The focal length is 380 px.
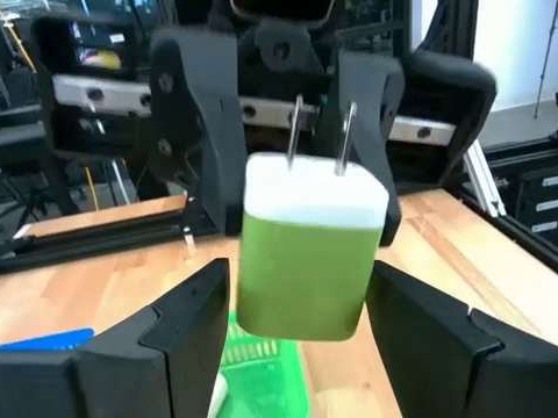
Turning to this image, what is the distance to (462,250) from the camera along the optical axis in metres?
0.461

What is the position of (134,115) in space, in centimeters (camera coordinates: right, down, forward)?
(-5.9, -3.8, 15.2)

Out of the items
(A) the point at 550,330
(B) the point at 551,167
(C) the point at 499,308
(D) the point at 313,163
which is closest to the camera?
(D) the point at 313,163

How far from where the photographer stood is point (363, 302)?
0.307ft

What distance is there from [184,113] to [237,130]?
1.34 inches

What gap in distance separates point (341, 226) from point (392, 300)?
0.023 m

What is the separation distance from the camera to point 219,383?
0.242 feet

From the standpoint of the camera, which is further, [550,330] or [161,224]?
[161,224]

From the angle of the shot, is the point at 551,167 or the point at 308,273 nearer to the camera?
the point at 308,273

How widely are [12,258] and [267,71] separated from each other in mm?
601

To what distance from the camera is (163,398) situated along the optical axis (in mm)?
48

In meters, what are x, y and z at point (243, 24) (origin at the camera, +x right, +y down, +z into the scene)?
(-0.016, -0.080, 0.164)

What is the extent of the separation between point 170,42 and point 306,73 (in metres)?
0.057

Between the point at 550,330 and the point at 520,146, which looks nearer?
the point at 550,330

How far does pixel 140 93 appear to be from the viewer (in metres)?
0.146

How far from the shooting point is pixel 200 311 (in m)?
0.073

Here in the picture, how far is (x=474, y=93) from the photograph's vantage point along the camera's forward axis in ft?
0.534

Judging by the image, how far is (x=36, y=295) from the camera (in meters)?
0.499

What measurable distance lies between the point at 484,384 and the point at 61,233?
2.278 feet

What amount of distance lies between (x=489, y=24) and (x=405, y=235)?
3207mm

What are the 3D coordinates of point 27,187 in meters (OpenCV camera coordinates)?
(-1.992, -0.170, 2.890)

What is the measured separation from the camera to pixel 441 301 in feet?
0.254

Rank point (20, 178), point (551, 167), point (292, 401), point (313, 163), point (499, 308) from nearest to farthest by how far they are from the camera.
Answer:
point (313, 163)
point (292, 401)
point (499, 308)
point (551, 167)
point (20, 178)
